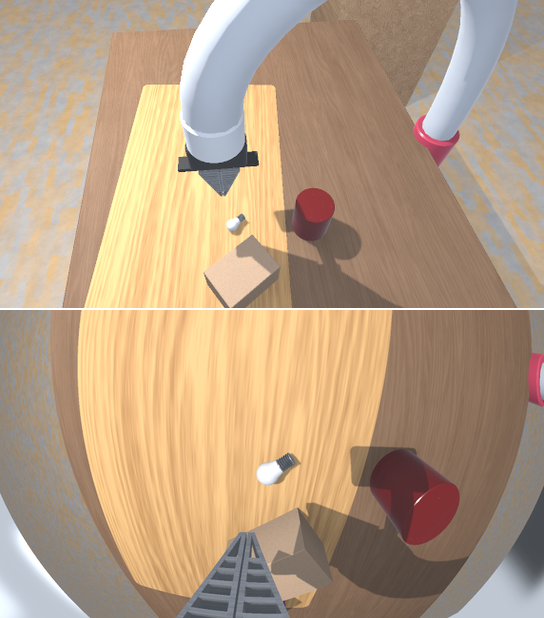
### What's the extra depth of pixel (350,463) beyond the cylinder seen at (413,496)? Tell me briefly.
The gap is 59mm.

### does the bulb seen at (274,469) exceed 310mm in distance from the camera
no

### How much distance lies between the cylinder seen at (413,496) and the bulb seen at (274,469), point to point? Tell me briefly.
112mm

